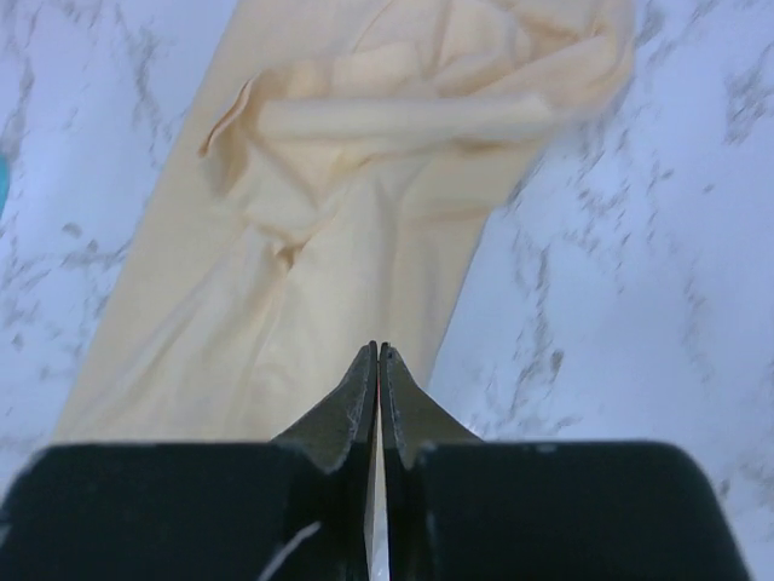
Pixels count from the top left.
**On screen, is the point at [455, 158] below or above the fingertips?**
Above

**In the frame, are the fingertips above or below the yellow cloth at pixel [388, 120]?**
Below

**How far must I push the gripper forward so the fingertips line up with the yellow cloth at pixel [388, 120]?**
About 17.9 cm

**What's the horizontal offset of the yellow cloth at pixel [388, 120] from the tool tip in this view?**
Right by 0.6 cm

